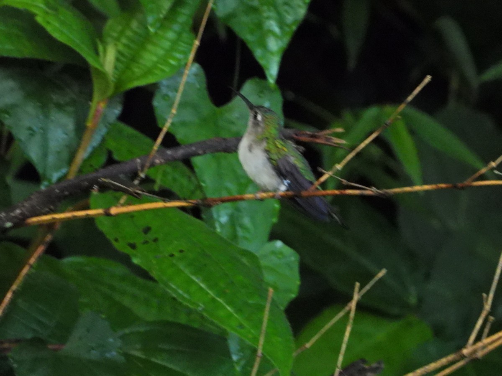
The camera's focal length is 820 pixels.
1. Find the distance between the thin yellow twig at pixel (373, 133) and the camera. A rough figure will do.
38 cm
